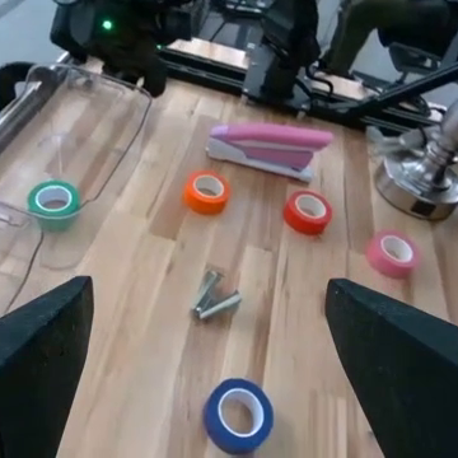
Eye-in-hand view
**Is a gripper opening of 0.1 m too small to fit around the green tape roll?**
No

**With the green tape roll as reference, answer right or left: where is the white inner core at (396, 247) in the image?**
Right

